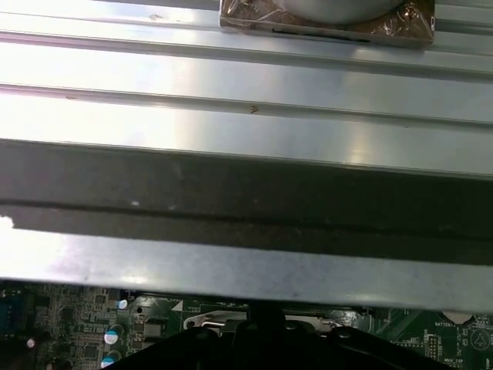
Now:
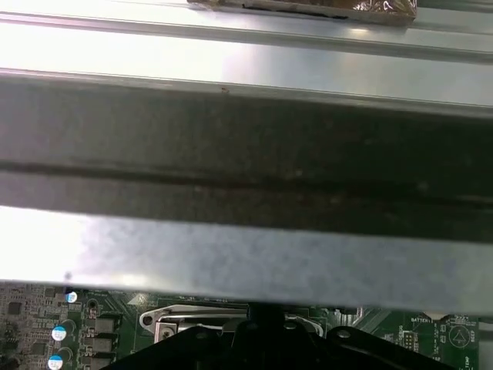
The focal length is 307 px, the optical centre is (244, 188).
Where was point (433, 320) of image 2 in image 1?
[455, 324]
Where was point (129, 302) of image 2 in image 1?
[173, 308]
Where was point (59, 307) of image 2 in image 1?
[108, 313]
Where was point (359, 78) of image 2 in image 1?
[380, 97]
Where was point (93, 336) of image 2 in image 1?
[141, 340]
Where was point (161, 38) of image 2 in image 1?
[196, 60]
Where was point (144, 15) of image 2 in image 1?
[180, 38]
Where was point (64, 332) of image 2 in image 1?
[115, 336]
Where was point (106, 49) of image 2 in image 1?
[145, 70]
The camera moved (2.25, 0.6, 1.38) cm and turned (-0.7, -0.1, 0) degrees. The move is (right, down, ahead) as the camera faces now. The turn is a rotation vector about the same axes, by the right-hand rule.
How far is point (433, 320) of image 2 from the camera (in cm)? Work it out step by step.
In image 1: (455, 324)
Lens distortion: small
Without the rotation = (455, 324) rotated by (0.7, 0.1, 0) degrees = (455, 320)
Shift in x = 455 - 433 = 22 px
Pixels from centre = 455 - 244 = 211 px
Depth = (focal length * move right - pixels from centre * move ahead) / shift = (307 * 2.25 - 211 * 1.38) / 22 = (690.75 - 291.18) / 22 = 399.57 / 22 = 18.2 cm
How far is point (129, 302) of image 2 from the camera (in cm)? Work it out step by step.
In image 1: (173, 308)
Lens distortion: small
Without the rotation = (173, 308) rotated by (0.7, 0.1, 0) degrees = (174, 304)
Shift in x = 174 - 129 = 45 px
Pixels from centre = 174 - 244 = -70 px
Depth = (focal length * move right - pixels from centre * move ahead) / shift = (307 * 2.25 - (-70) * 1.38) / 45 = (690.75 - (-96.6)) / 45 = 787.35 / 45 = 17.5 cm
